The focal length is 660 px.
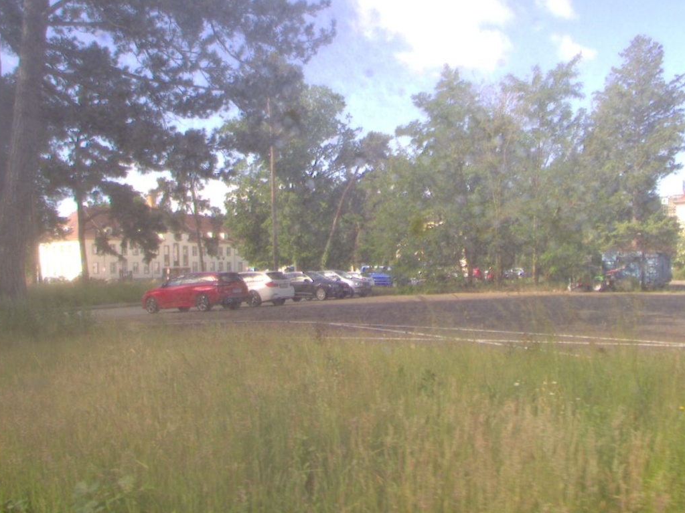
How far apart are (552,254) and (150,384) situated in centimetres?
2524

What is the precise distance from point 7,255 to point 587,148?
2304cm

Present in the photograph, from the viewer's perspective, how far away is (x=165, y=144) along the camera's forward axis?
1847 cm

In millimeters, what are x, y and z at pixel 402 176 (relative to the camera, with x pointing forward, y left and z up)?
(30912, -2815, 3592)

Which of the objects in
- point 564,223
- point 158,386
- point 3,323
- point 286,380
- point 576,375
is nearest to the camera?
point 158,386

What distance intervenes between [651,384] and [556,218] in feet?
85.4

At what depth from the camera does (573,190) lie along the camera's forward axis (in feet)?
89.1

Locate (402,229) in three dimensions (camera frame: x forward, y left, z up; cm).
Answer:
(3139, -288, 125)

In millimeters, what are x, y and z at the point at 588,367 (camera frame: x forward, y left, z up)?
(5666, -2167, -937)

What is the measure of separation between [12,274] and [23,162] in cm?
233

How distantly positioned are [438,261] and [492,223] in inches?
207

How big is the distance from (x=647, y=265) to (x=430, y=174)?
35.4 feet

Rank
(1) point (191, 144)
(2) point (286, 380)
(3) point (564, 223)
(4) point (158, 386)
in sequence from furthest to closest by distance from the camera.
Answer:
(3) point (564, 223) → (1) point (191, 144) → (2) point (286, 380) → (4) point (158, 386)

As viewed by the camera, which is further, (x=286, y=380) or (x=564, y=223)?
(x=564, y=223)

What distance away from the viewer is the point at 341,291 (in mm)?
30995

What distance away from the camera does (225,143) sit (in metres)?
18.5

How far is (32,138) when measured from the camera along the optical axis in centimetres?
1460

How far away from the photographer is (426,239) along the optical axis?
30139 millimetres

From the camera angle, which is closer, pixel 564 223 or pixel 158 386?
pixel 158 386

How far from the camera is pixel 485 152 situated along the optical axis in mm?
34801

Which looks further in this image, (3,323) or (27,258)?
(27,258)

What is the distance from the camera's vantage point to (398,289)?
103 ft

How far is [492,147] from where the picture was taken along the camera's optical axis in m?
30.4
